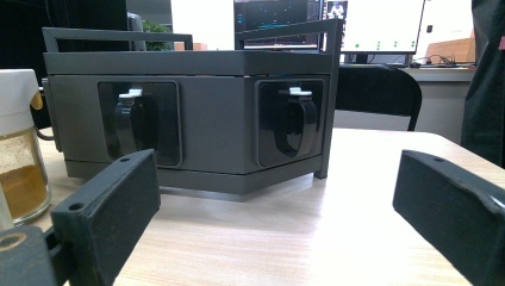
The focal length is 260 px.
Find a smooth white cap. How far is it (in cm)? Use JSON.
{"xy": [18, 80], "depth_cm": 15.9}
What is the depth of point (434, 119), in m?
1.50
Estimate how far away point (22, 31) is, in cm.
129.0
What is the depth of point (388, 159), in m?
0.31
